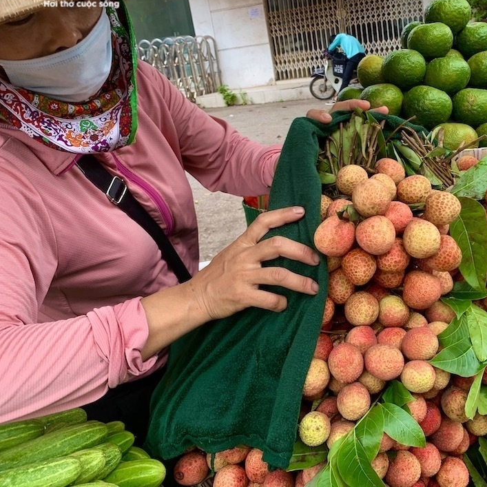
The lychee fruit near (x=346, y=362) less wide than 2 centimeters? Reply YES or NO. NO
